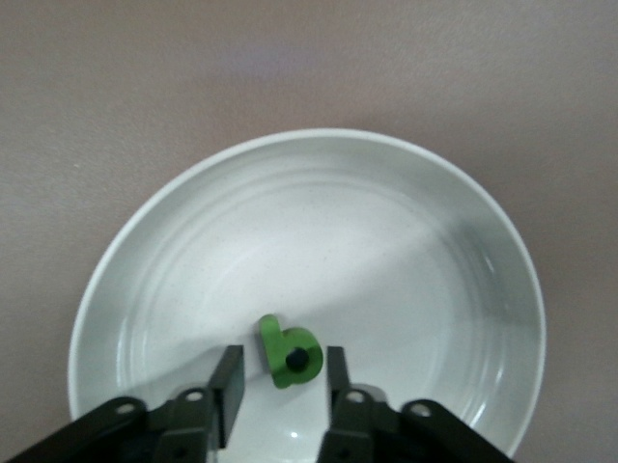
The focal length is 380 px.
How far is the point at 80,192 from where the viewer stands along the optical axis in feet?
0.506

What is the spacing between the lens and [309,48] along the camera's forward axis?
16.0 centimetres

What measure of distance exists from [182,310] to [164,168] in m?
0.061

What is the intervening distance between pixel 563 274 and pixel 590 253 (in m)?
0.018

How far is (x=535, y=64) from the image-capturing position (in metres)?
0.176

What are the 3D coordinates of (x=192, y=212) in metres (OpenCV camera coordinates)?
(-0.047, -0.008, 0.148)

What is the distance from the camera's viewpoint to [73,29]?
5.74 inches

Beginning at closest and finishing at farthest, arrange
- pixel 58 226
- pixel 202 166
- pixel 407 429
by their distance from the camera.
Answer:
pixel 407 429 < pixel 202 166 < pixel 58 226

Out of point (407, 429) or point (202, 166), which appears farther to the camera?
point (202, 166)

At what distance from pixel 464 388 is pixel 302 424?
0.268 feet

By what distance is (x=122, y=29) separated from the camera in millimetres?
148

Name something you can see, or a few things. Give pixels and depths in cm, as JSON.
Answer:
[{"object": "beige plate", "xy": [174, 251], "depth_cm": 15.3}]

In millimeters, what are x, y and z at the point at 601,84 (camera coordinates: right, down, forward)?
(142, -73, 182)

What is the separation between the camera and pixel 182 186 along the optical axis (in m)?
0.136

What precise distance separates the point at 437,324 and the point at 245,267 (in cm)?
9.6

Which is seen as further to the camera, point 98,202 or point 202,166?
point 98,202

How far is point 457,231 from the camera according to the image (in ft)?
0.544

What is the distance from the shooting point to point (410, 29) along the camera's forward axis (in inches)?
6.50
